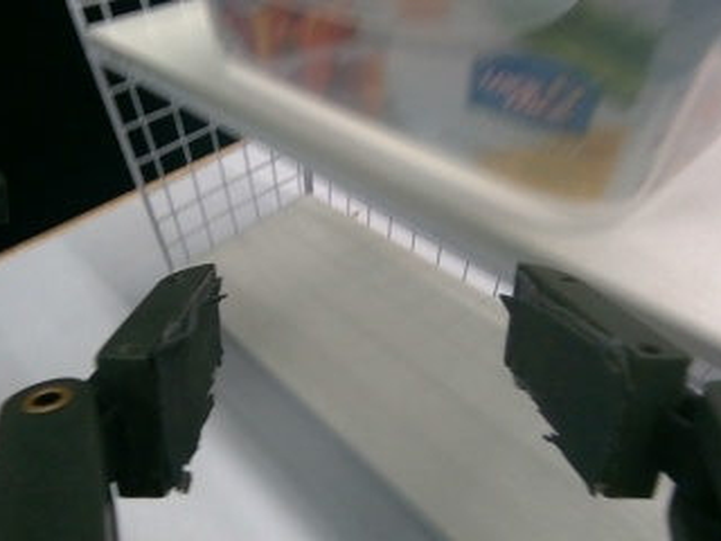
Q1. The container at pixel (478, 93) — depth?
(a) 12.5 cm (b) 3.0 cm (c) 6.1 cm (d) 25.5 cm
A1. (a)

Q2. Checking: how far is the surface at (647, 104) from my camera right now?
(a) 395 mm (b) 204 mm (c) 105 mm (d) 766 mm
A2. (c)

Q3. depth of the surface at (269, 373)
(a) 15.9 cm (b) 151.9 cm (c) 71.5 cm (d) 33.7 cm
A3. (d)

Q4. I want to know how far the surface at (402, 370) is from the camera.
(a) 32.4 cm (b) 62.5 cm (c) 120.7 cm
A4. (a)

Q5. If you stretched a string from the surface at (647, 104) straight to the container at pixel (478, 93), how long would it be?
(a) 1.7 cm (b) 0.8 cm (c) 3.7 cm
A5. (c)

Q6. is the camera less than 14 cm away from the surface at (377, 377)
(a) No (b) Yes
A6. (a)

